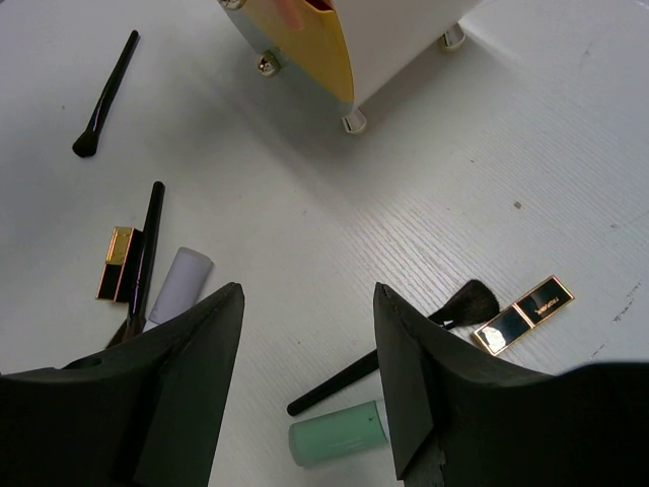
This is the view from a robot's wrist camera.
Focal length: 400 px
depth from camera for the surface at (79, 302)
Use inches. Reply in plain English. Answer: Maybe 16.0 inches.
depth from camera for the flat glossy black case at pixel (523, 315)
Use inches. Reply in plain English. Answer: Maybe 11.5 inches.
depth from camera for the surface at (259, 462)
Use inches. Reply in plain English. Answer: Maybe 12.8 inches.
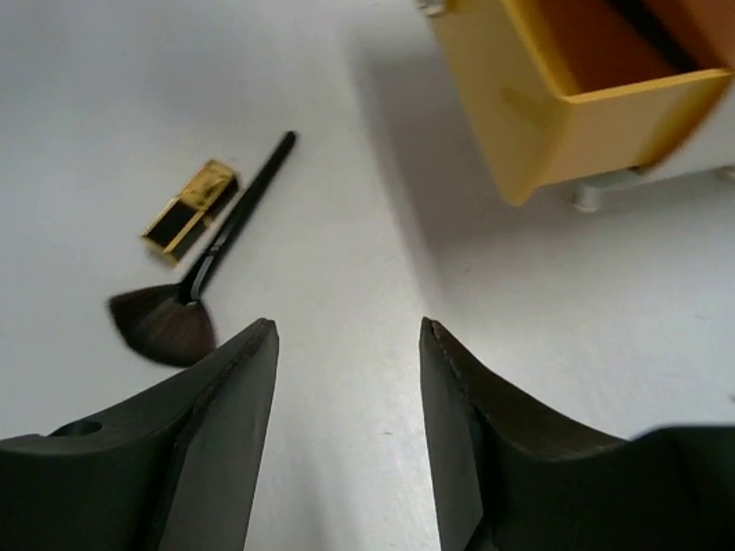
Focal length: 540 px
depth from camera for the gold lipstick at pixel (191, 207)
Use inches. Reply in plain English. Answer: Maybe 14.2 inches.
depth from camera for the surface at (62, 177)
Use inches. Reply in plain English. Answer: Maybe 15.4 inches.
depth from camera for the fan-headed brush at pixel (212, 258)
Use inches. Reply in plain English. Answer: Maybe 14.2 inches.
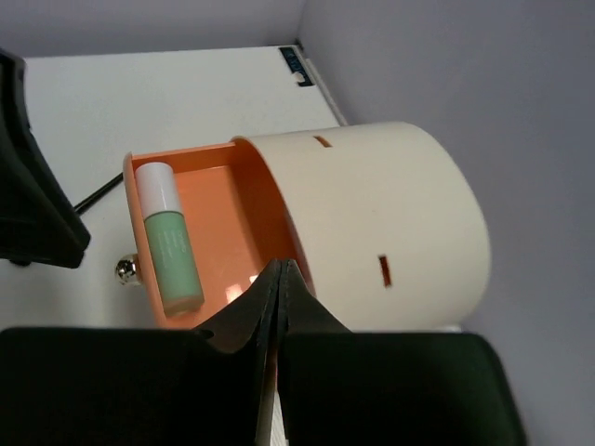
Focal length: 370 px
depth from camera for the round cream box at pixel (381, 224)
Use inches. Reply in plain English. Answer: Maybe 10.0 inches.
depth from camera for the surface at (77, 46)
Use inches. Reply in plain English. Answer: Maybe 23.9 inches.
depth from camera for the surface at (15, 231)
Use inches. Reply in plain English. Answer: Maybe 7.9 inches.
